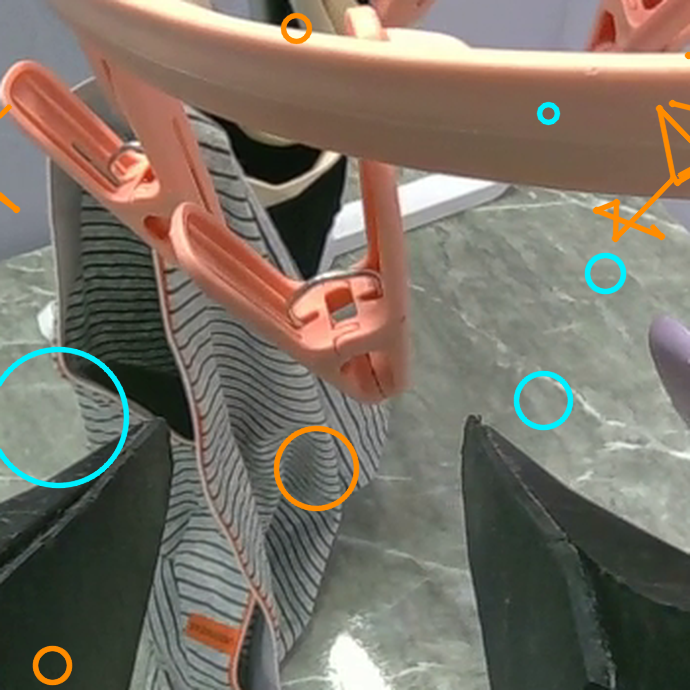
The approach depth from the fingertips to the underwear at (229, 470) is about 0.065 meters.
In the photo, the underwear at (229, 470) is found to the left of the gripper.
